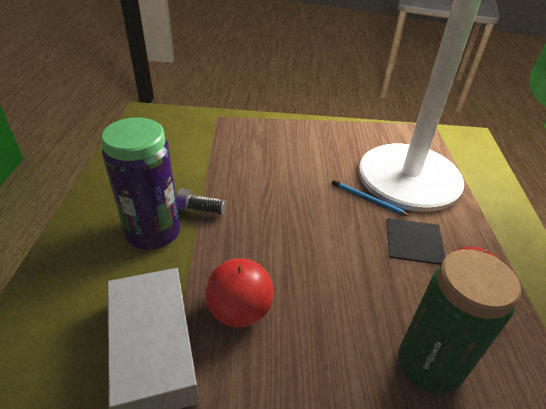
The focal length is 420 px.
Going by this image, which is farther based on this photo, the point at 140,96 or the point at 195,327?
the point at 140,96

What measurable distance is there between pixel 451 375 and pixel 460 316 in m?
0.080

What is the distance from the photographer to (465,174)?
2.141ft

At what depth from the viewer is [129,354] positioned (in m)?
0.373

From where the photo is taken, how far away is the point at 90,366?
0.402 meters

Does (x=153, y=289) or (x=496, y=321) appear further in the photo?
(x=153, y=289)

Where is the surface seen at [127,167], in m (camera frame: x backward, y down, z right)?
(-0.423, -0.037, -0.145)

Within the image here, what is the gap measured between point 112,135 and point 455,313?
0.355 metres

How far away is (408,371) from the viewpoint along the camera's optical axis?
396mm

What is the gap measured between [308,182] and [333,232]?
0.338 ft

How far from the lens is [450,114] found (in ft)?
6.956

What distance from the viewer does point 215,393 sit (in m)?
0.388

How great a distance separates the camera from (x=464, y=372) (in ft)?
1.196

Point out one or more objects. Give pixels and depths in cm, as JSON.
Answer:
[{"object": "pen", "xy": [369, 198], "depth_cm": 58.9}, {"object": "jar", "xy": [458, 319], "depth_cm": 31.9}, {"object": "tile", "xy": [415, 241], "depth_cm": 53.6}, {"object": "bolt", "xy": [198, 203], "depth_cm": 54.6}]

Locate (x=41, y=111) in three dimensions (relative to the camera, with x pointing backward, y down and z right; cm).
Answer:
(-198.7, -43.7, -108.4)

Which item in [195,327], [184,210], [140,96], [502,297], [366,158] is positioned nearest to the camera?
[502,297]

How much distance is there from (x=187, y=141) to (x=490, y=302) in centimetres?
51.2

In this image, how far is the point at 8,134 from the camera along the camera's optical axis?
5.246 feet
